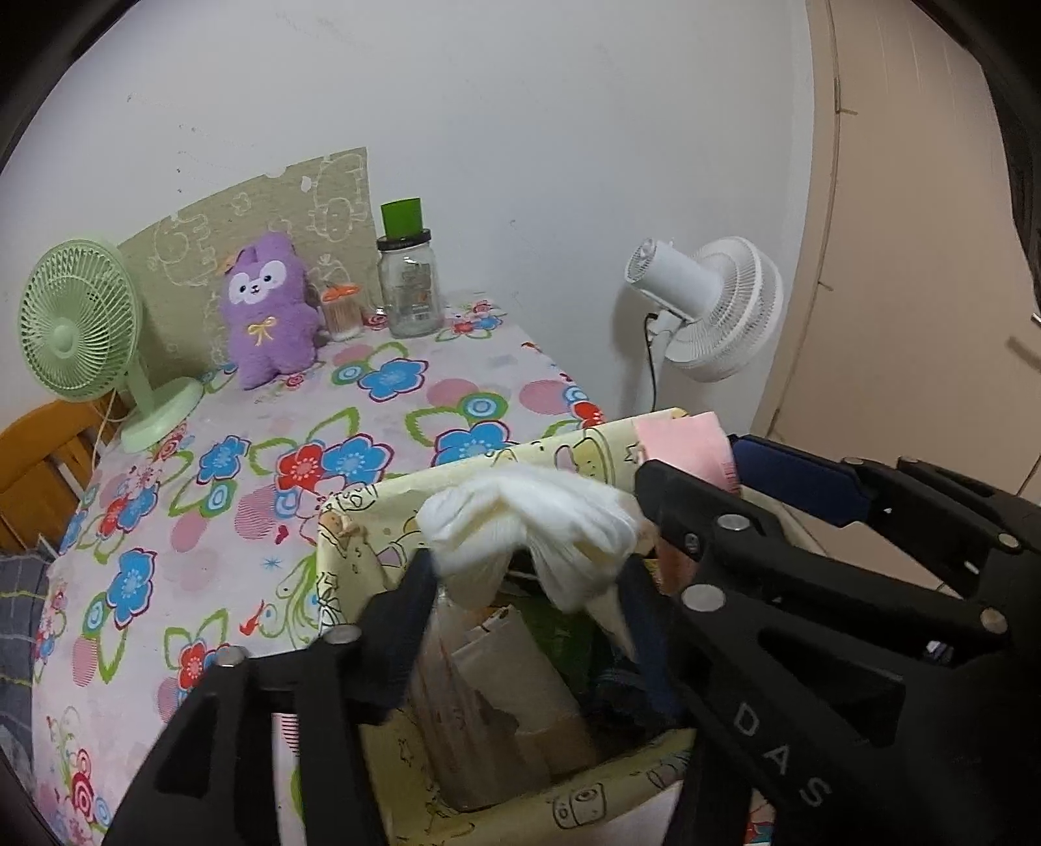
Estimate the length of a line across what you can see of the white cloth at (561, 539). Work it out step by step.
True size ≈ 6.2 cm
Edges: (422, 532), (639, 543)
Size in the image = √((639 - 422)² + (543 - 532)²) = 217 px
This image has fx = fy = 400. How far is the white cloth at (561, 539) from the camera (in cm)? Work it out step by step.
Depth = focal length × true size / size in the image = 400 × 6.2 / 217 = 11.4 cm
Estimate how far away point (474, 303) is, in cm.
59.3
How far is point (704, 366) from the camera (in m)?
0.62
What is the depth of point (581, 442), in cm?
19.6
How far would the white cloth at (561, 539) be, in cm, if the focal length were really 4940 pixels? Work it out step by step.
Depth = focal length × true size / size in the image = 4940 × 6.2 / 217 = 141.1 cm
